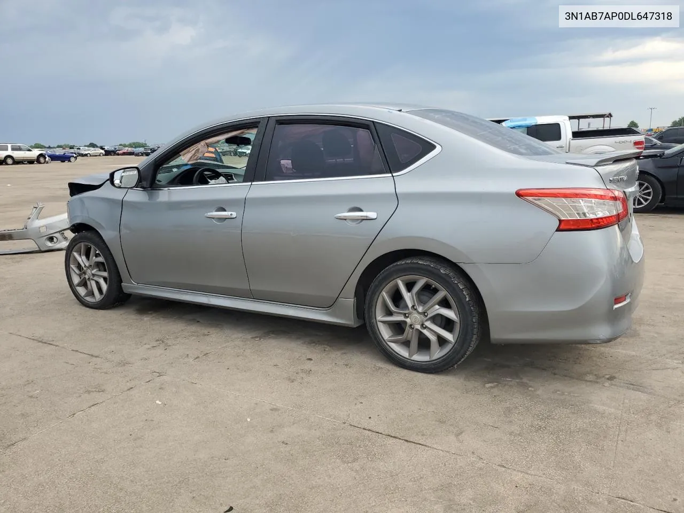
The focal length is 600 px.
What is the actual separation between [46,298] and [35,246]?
135 inches

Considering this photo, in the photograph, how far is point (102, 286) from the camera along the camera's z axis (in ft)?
16.9

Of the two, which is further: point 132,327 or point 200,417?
point 132,327

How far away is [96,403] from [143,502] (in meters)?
1.08

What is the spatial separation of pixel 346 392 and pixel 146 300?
281 cm

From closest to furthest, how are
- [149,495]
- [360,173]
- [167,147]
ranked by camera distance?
1. [149,495]
2. [360,173]
3. [167,147]

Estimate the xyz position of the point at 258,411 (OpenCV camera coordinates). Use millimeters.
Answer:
(-448, 832, 3191)

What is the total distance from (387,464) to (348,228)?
1.50 metres

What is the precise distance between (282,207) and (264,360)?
102cm

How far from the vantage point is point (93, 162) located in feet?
172

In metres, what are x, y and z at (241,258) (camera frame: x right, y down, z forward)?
(-0.70, 0.01, 4.14)

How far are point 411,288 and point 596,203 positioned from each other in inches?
44.6

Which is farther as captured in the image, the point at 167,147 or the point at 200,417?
the point at 167,147

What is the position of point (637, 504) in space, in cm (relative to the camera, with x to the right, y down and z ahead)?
(115, 97, 232)

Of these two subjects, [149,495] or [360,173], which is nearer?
[149,495]

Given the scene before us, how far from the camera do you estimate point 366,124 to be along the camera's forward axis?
3.74m

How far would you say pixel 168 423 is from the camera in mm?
3086

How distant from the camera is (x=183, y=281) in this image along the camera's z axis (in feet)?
14.9

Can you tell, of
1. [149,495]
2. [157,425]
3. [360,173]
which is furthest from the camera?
[360,173]

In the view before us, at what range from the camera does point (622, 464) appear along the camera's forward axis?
2592mm

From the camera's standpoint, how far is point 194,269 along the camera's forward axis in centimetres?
444

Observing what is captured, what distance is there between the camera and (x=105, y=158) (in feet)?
220

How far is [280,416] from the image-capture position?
313 centimetres
